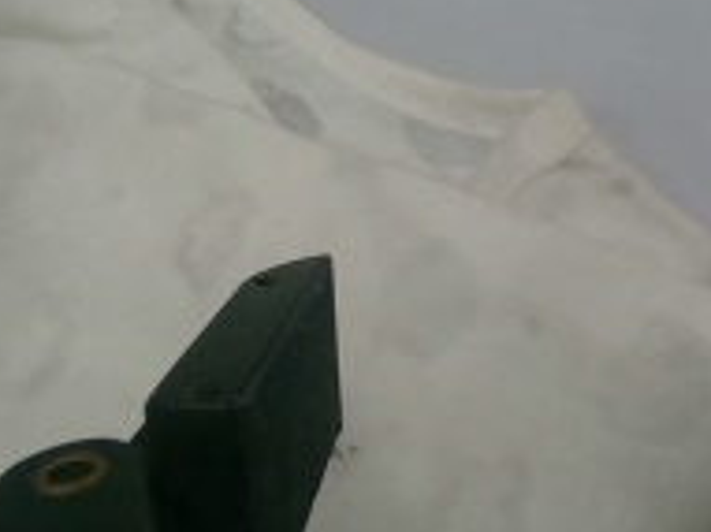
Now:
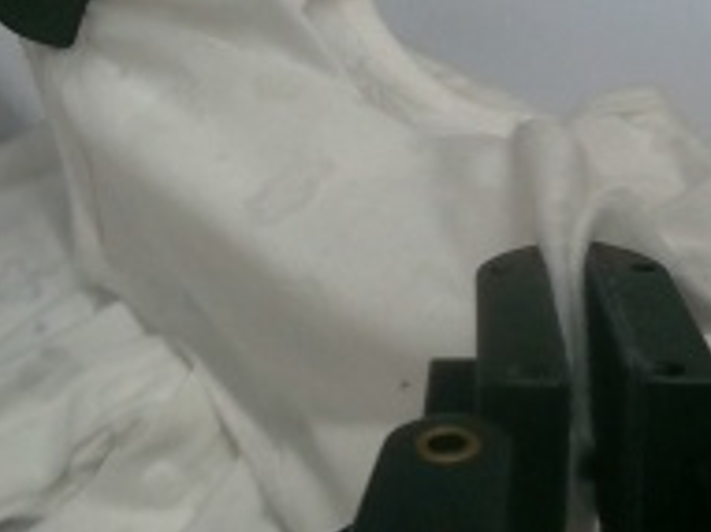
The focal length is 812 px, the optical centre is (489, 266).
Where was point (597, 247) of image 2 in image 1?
moved
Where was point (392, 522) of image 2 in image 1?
on the gripper
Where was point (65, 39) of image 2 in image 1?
moved
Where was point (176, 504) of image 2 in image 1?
out of view
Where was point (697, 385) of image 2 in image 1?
on the gripper
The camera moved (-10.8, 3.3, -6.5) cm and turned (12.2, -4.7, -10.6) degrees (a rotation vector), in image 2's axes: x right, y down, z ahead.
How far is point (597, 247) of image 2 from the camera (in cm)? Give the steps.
Same point in image 1: it moved, so can't triangulate
Depth by eye ≈ 10.7 cm
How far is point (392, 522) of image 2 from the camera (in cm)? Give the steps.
Same point in image 1: it moves with the camera, so can't triangulate
Depth by eye ≈ 6.1 cm
